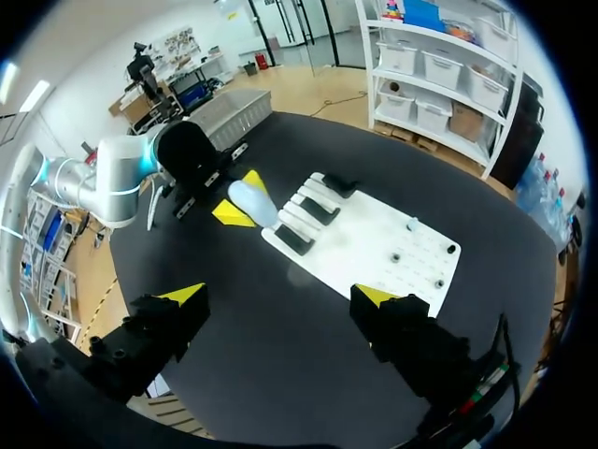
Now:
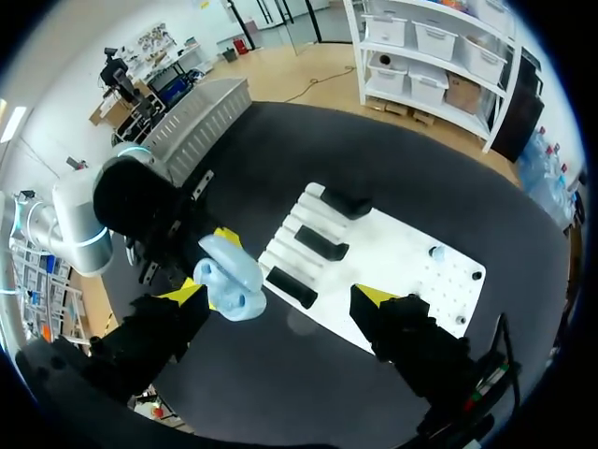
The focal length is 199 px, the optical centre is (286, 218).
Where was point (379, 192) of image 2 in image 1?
[371, 180]
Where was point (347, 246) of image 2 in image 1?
[338, 210]
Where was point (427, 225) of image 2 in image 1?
[409, 208]
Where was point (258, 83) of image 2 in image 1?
[278, 98]
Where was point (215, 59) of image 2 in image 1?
[236, 71]
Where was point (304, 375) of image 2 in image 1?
[296, 325]
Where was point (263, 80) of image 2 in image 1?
[281, 96]
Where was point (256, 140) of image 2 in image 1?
[274, 140]
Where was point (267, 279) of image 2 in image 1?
[275, 233]
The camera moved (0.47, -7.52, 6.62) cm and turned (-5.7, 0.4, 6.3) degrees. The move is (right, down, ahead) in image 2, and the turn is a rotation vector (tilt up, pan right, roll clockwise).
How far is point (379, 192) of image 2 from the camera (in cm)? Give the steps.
In image 1: (371, 180)
Lens distortion: too large to triangulate
Depth ≈ 25.5 cm
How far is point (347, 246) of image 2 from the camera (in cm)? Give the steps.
In image 1: (338, 210)
Lens distortion: small
Corrected for the turn = (338, 210) rotated by (5.7, -0.4, -6.3) degrees = (335, 184)
Disparity in y = 184 - 246 = -62 px
Pixels from centre = 184 - 218 = -34 px
Depth = (focal length * move down - pixels from centre * move ahead) / disparity = (199 * (-7.52) - (-34) * 6.62) / (-62) = (-1496.48 - (-225.08)) / (-62) = -1271.4 / (-62) = 20.5 cm
